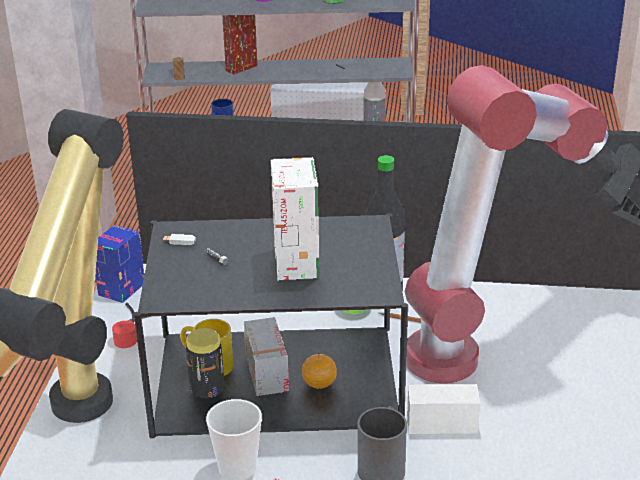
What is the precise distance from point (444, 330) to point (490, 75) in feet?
1.463

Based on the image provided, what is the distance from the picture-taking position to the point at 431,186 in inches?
96.16

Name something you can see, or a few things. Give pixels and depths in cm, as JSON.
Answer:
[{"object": "box", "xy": [119, 263], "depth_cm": 216.3}]

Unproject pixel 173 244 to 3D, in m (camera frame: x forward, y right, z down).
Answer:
(1.913, -0.251, 0.008)

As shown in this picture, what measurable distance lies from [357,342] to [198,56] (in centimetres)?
309.8

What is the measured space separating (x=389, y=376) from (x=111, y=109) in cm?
299.0

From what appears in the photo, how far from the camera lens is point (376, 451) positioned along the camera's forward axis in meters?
1.724

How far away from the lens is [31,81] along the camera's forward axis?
3.590 metres

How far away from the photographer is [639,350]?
2.055 metres

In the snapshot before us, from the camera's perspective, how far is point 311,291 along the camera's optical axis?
1.786 metres

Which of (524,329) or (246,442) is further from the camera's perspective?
(524,329)

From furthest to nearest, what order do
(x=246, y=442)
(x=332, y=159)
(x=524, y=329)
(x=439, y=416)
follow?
1. (x=332, y=159)
2. (x=524, y=329)
3. (x=439, y=416)
4. (x=246, y=442)

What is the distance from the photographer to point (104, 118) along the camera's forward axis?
5.759 ft

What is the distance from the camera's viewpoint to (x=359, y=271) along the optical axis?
6.015 feet

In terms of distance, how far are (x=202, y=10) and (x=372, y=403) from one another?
1.688 m

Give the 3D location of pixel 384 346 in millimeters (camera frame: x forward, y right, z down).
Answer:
(2066, 119, 197)

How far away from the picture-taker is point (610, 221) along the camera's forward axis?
2435 mm

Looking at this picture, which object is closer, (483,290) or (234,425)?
(234,425)
